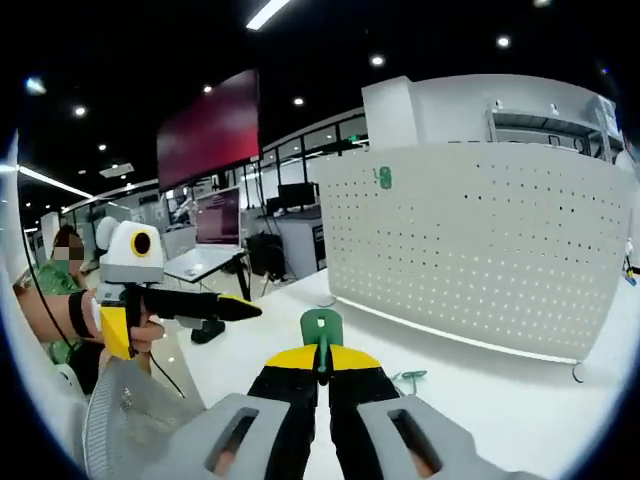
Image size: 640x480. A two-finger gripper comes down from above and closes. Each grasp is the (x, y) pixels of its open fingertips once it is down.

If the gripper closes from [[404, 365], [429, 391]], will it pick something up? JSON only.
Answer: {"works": true}

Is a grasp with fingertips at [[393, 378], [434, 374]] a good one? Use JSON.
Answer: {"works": false, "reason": "blocked"}

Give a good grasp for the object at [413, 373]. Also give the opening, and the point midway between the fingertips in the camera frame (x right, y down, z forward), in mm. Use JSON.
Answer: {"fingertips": [[403, 365], [429, 390]], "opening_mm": 73, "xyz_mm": [154, 217, 279]}

